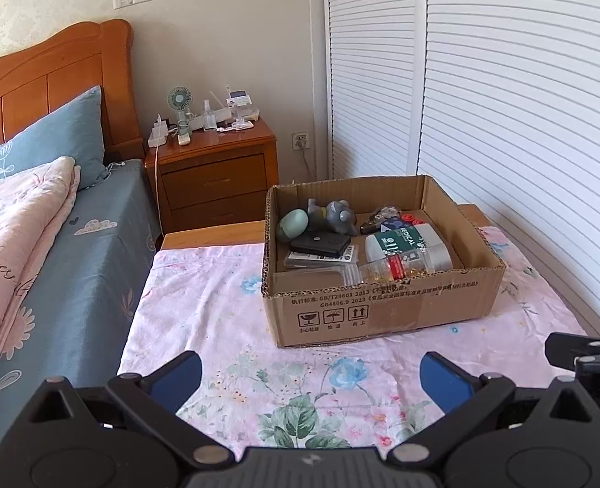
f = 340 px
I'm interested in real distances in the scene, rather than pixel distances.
- Euclidean distance point [182, 6] to point [220, 360]: 141.6 centimeters.
- lens-to-point [336, 33] distance: 121.8 centimeters.
- which nearer point [577, 140] vs point [338, 42]: Point [577, 140].
- foreground pick, point [220, 360] vs point [483, 193]: Point [220, 360].
- point [595, 341] z distance from camera: 10.5 centimeters.
